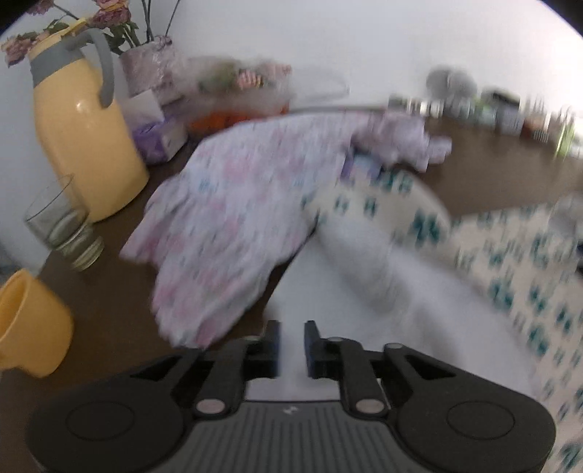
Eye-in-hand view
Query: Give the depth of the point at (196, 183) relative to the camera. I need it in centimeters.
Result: About 22.6 cm from the camera.
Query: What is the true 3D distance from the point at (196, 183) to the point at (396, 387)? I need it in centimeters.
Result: It comes to 22.1 cm.
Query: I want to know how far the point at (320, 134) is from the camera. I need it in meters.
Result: It's roughly 0.296 m from the lens.
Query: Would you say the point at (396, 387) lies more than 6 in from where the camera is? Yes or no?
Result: no
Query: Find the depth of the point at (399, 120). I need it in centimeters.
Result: It's about 32.9 cm away.
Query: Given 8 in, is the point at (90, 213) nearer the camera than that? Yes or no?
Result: no
